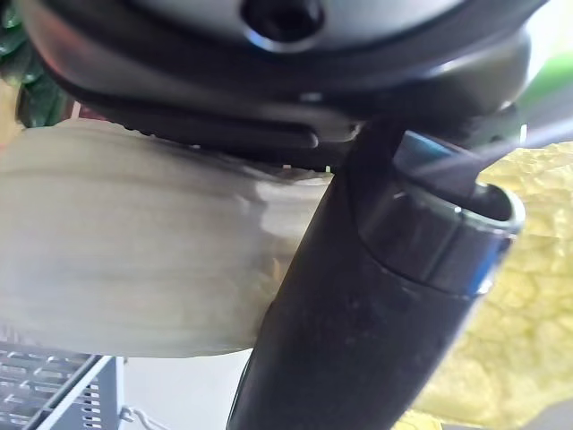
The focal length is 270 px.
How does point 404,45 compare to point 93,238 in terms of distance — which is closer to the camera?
point 404,45

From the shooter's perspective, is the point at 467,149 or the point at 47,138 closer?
the point at 467,149

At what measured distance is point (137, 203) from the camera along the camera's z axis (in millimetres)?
69

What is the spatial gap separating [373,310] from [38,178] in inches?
3.45

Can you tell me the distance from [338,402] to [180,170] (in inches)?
2.63

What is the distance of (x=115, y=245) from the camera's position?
6.6 centimetres

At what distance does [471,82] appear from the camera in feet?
0.150

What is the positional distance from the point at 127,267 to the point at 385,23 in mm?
75

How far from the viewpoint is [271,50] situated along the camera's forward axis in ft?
0.145

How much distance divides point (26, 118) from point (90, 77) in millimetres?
777

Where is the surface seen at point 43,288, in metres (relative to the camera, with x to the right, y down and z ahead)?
(-0.063, 0.015, 0.066)

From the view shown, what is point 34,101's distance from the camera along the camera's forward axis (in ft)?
1.875

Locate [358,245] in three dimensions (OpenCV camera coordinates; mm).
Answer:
(11, 3, 48)

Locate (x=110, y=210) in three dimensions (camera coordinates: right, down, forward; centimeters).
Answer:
(-4.7, -0.5, 6.8)

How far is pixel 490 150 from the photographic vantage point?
0.177 feet

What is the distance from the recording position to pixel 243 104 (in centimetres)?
5.0

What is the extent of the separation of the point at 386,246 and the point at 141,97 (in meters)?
0.054

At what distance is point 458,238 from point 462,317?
0.017 m

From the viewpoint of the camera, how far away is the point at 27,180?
6.9cm

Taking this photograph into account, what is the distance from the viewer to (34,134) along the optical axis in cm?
8.4

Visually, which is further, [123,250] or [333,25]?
[123,250]
